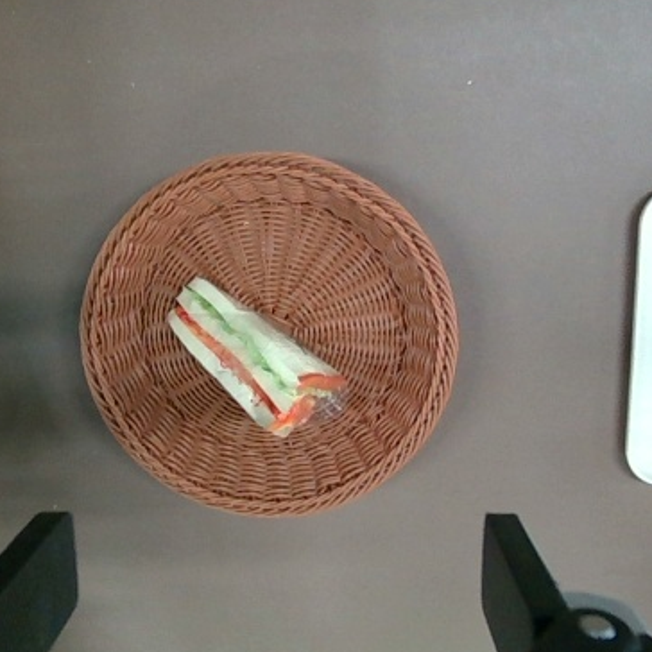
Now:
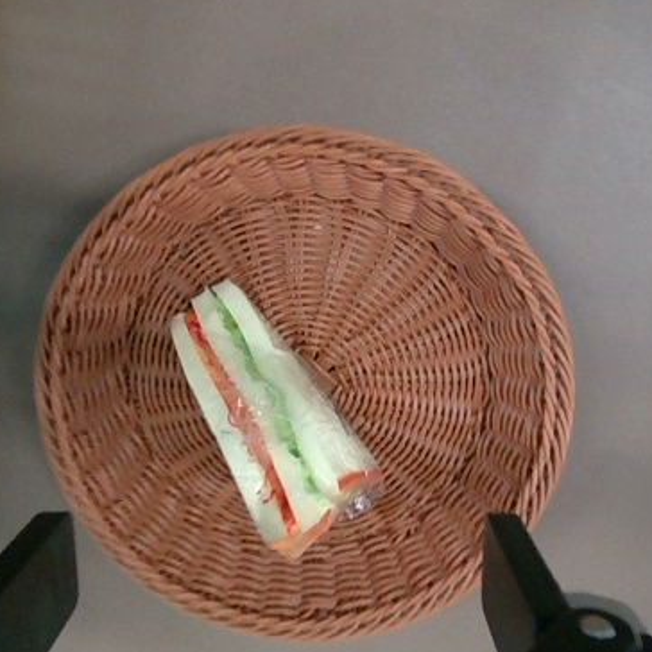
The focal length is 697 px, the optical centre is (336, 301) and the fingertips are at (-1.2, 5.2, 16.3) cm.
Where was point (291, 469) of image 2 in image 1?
[267, 379]
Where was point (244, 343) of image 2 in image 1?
[218, 313]
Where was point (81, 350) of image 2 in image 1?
[113, 354]
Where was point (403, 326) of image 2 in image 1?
[325, 272]
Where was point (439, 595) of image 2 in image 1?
[406, 447]
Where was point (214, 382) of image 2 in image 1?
[205, 345]
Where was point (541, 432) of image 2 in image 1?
[435, 314]
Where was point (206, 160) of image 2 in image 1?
[155, 200]
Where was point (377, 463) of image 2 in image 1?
[338, 372]
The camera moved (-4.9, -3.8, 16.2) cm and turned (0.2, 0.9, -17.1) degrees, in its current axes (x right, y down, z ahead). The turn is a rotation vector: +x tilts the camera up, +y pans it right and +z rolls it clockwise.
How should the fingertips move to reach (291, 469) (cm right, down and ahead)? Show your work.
Match in image 1: (267, 379)
Lens distortion: small
Corrected for the turn = (267, 379) rotated by (-0.2, -0.9, 17.1) degrees = (236, 356)
Shift in y = 356 − 469 = -113 px
Pixels from centre = 356 − 301 = 55 px
Depth = (focal length × move down − pixels from centre × move ahead) / shift = (697 × (-3.8) − 55 × 16.2) / (-113) = (-2648.6 − 891) / (-113) = -3539.6 / (-113) = 31.3 cm
Right of the camera = (x − centre x) × depth / focal length = (291 − 336) × 31.3 / 697 = -2.0 cm
Down from the camera = (y − centre y) × depth / focal length = (469 − 301) × 31.3 / 697 = 7.5 cm
From the fingertips = (right, down, depth) − fingertips = (-2.0, 7.5, 31.3) − (-1.2, 5.2, 16.3) = (-0.8, 2.3, 15.0) cm
Would the fingertips close on that exact spot? no
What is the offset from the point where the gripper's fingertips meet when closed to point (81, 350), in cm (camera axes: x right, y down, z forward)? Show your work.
Match in image 1: (113, 354)
Lens distortion: small
Corrected for the turn = (113, 354) rotated by (-0.2, -0.9, 17.1) degrees = (95, 287)
Shift in y = 287 − 350 = -63 px
Pixels from centre = 287 − 301 = -14 px
Depth = (focal length × move down − pixels from centre × move ahead) / shift = (697 × (-3.8) − (-14) × 16.2) / (-63) = (-2648.6 − (-226.8)) / (-63) = -2421.8 / (-63) = 38.4 cm
Right of the camera = (x − centre x) × depth / focal length = (81 − 336) × 38.4 / 697 = -14.0 cm
Down from the camera = (y − centre y) × depth / focal length = (350 − 301) × 38.4 / 697 = 2.7 cm
From the fingertips = (right, down, depth) − fingertips = (-14.0, 2.7, 38.4) − (-1.2, 5.2, 16.3) = (-12.8, -2.5, 22.1) cm
Would the fingertips close on that exact spot? no
